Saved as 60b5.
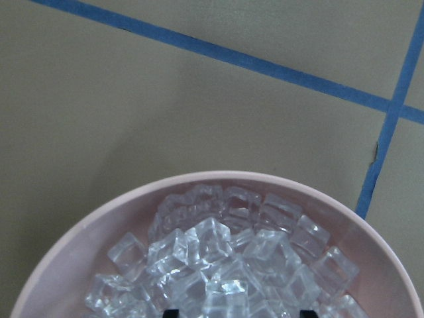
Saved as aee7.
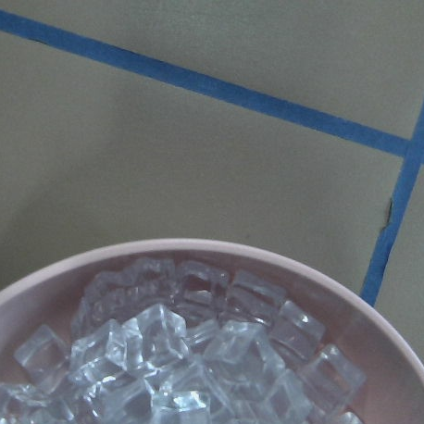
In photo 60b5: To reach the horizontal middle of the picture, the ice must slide left.
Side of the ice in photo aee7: right.
